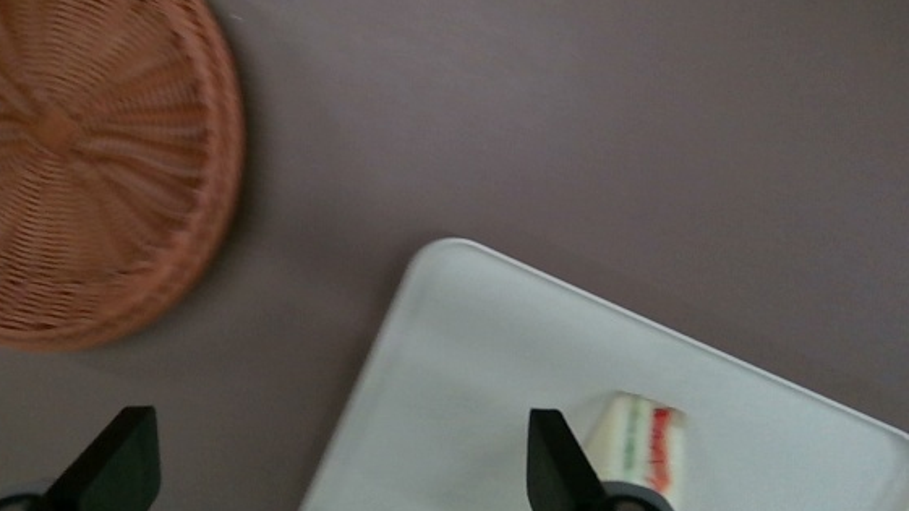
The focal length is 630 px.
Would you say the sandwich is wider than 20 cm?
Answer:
no
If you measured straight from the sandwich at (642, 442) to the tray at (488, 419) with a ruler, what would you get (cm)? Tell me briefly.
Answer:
About 10.6 cm.
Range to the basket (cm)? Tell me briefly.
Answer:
Its depth is about 44.6 cm.
